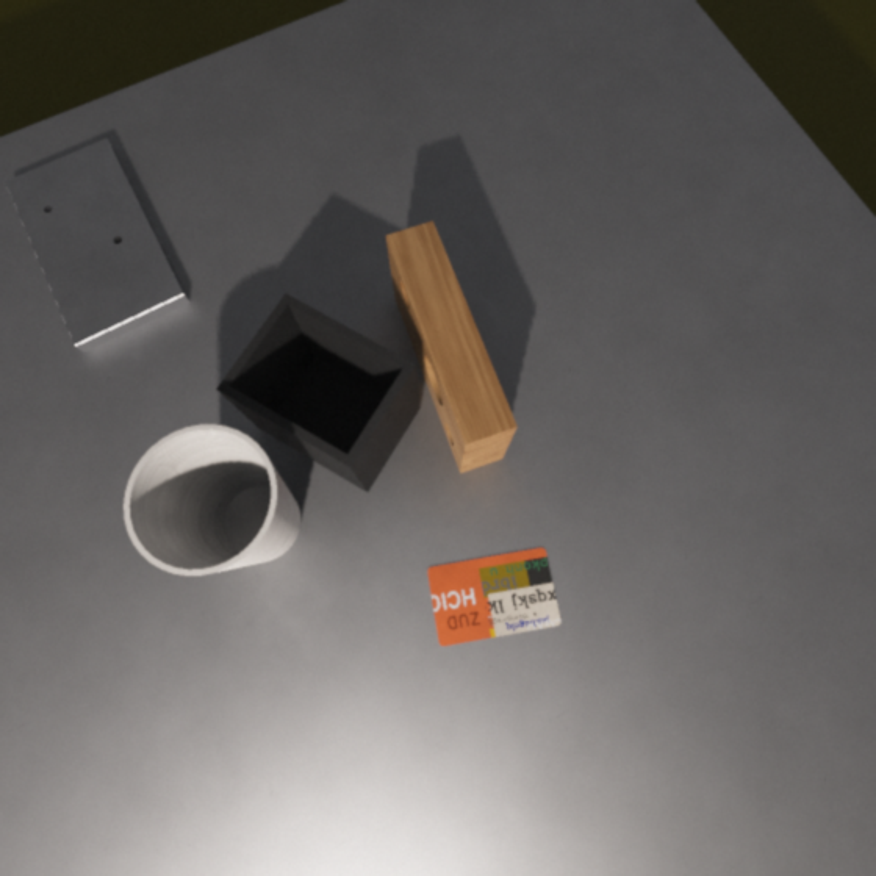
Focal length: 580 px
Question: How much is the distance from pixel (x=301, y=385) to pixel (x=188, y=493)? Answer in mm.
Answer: 120

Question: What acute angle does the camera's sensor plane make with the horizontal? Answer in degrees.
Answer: 15

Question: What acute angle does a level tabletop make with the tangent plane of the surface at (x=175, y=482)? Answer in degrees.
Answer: 83

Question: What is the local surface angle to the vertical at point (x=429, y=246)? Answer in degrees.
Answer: 90

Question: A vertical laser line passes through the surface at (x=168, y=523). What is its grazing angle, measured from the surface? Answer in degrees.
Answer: 7

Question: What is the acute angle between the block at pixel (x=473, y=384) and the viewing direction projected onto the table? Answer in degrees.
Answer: 20

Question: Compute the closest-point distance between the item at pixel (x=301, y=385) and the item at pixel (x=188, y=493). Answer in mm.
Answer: 19

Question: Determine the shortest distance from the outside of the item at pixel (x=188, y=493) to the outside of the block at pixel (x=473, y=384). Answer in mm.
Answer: 110

